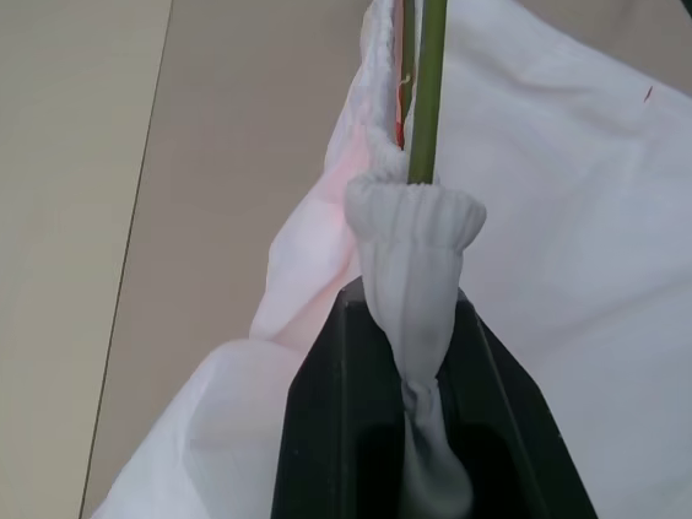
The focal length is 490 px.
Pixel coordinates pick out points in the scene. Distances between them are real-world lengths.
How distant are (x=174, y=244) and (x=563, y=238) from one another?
21.9 centimetres

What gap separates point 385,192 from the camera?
0.066 m

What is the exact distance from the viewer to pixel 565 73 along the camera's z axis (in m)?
0.279

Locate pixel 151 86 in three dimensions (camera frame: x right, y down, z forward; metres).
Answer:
(-0.158, -0.141, 0.394)

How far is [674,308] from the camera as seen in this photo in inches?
8.49

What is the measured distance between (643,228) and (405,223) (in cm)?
21.9

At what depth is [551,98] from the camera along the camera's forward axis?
27.7 centimetres

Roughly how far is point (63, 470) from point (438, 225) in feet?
0.906

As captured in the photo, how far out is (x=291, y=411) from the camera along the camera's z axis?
6.1cm

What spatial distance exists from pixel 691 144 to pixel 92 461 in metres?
0.350

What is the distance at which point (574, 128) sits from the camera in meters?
0.266

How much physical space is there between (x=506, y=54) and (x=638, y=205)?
0.123 metres

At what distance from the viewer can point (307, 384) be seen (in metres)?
0.062

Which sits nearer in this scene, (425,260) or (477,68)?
(425,260)

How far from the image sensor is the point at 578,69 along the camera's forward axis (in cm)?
27.6

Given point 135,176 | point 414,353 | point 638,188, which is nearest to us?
point 414,353

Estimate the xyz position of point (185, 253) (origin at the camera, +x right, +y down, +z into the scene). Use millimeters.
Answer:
(-95, -4, 287)

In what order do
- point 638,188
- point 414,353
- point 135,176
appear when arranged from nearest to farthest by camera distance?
1. point 414,353
2. point 638,188
3. point 135,176

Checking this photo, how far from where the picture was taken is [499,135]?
0.279 meters

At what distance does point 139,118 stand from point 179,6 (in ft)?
0.444

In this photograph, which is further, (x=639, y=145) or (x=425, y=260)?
(x=639, y=145)

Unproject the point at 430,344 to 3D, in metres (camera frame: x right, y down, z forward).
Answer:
(0.011, 0.011, 0.064)

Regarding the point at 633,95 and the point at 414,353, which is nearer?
the point at 414,353
